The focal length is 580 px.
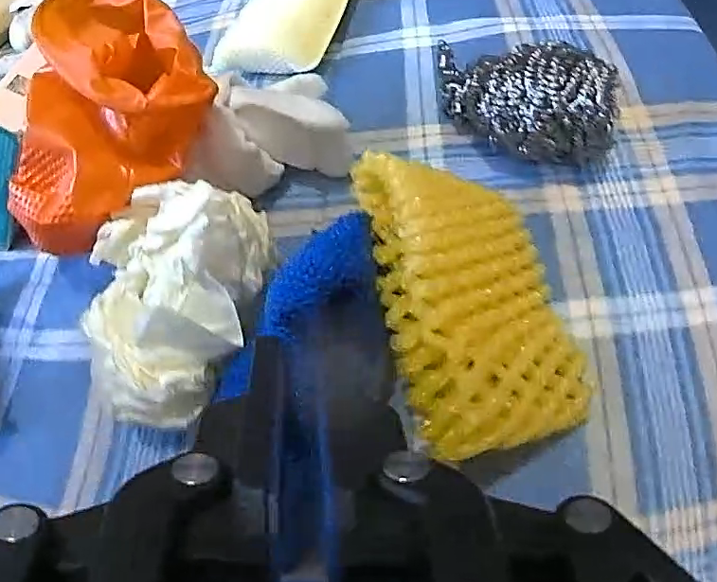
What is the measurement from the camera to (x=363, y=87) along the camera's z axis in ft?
0.79

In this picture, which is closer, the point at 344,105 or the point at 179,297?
the point at 179,297

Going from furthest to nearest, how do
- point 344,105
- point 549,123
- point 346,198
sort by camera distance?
point 344,105
point 346,198
point 549,123

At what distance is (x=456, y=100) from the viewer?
0.21m

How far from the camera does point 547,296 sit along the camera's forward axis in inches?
6.78

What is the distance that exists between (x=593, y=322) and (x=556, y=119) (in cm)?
6.5

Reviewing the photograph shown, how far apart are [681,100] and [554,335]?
13.3 cm

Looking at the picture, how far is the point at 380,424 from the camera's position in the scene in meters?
0.10

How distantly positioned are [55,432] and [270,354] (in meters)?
0.11

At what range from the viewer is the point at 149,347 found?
0.460ft

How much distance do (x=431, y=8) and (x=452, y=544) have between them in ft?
0.85

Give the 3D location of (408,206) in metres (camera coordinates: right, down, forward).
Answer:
(0.013, -0.021, 0.147)

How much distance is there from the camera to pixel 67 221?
162 millimetres

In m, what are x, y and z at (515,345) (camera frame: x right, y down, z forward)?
(0.039, 0.014, 0.140)

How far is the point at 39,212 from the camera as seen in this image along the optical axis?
0.542ft

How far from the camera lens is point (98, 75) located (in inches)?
5.82

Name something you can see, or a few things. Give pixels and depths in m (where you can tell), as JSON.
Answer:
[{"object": "steel scourer", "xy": [539, 100], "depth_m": 0.173}, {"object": "white tissue", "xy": [288, 133], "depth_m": 0.193}, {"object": "orange plastic bag", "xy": [113, 110], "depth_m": 0.152}, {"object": "yellow sponge", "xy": [293, 15], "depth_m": 0.248}, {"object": "yellow foam net", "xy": [477, 327]}]

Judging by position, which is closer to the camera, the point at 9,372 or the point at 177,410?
the point at 177,410
